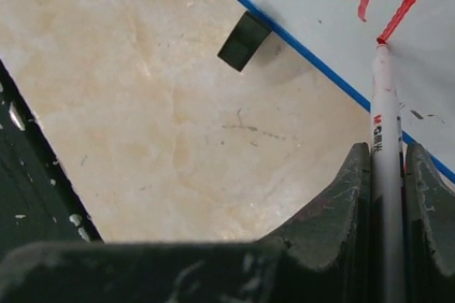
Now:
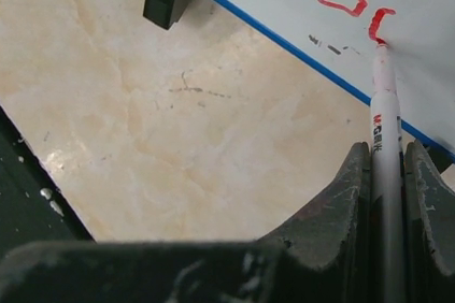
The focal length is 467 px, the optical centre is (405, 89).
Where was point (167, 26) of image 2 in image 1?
[240, 67]
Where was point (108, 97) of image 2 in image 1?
[156, 126]
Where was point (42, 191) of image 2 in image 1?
[71, 217]
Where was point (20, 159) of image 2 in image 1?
[52, 182]
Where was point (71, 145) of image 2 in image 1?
[109, 172]
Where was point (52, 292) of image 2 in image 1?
on the gripper
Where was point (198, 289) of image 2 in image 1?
on the gripper
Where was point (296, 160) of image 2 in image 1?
hidden
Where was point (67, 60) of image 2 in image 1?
[117, 84]
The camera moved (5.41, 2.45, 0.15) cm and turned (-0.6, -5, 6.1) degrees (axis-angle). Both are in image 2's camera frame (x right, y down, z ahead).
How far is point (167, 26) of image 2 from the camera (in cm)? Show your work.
Same point in image 1: (240, 67)
Lens distortion: small
With the camera's turn undone = (240, 67) rotated by (0.6, 5, -6.1) degrees = (283, 78)
Parallax in x = 283 - 167 = 116 px
Pixels from centre = 283 - 405 = -122 px
Depth = (focal length * move right - pixels from centre * move ahead) / parallax = (467 * 5.41 - (-122) * 0.15) / 116 = (2526.47 - (-18.3)) / 116 = 2544.77 / 116 = 21.9 cm
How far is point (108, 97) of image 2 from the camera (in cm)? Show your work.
Same point in image 1: (156, 126)
Lens distortion: small
With the camera's turn undone = (156, 126) rotated by (0.6, 5, -6.1) degrees = (211, 143)
Parallax in x = 211 - 108 = 103 px
Pixels from centre = 211 - 405 = -194 px
Depth = (focal length * move right - pixels from centre * move ahead) / parallax = (467 * 5.41 - (-194) * 0.15) / 103 = (2526.47 - (-29.1)) / 103 = 2555.57 / 103 = 24.8 cm
